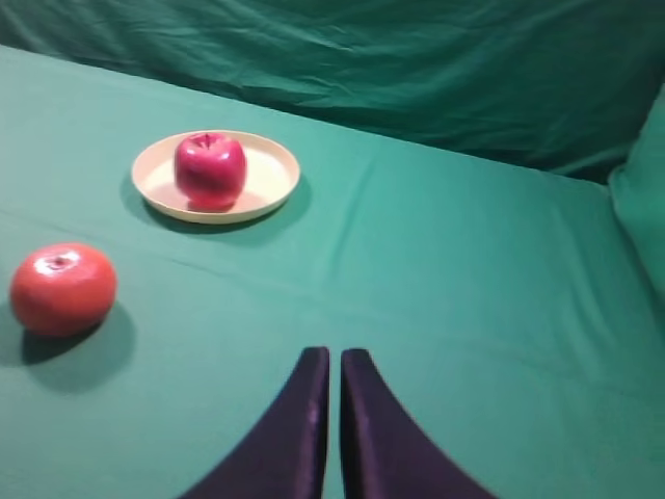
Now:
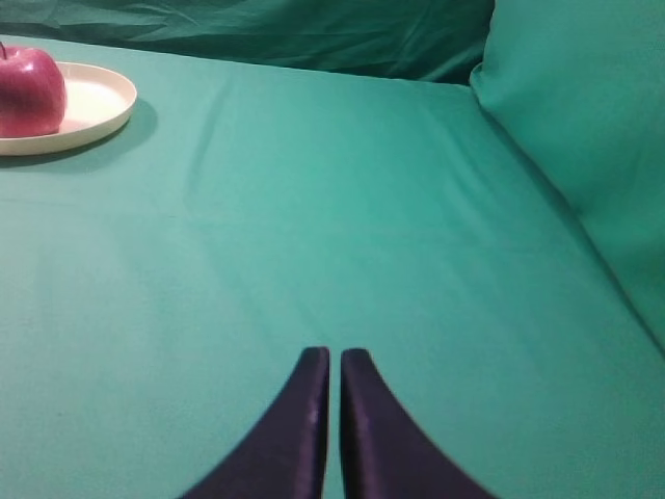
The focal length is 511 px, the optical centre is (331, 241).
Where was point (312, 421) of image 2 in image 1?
on the gripper
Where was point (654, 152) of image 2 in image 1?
out of view
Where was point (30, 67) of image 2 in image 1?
[226, 156]
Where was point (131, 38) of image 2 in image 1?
[298, 103]
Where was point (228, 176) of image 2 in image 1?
[364, 264]
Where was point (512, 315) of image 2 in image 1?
[602, 464]
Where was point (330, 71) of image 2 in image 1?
[469, 151]
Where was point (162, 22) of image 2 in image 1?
[326, 93]
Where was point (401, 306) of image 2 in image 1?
[499, 432]
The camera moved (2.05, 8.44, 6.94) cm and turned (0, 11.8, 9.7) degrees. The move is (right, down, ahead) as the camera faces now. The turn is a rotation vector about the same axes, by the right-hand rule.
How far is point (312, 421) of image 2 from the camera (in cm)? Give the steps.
Same point in image 1: it moves with the camera, so can't triangulate
Depth ~ 8.5 cm
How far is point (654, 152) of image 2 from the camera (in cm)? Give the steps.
Same point in image 1: out of view, so can't triangulate
Depth ~ 36.3 cm
